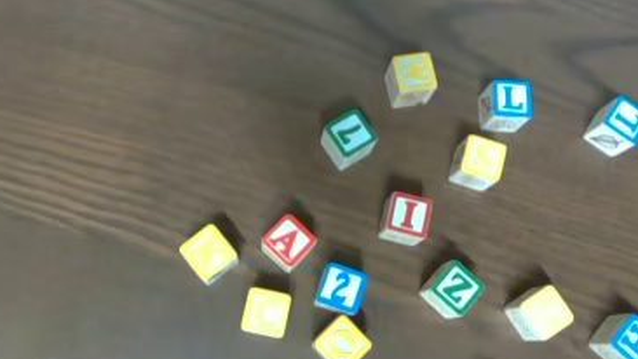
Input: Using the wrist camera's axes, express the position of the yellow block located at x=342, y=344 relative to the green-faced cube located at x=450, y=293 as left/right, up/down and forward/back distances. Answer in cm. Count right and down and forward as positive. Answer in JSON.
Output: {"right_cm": -7.7, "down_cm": 3.4, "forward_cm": -1.0}
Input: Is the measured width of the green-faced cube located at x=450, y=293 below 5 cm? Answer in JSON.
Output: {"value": true}
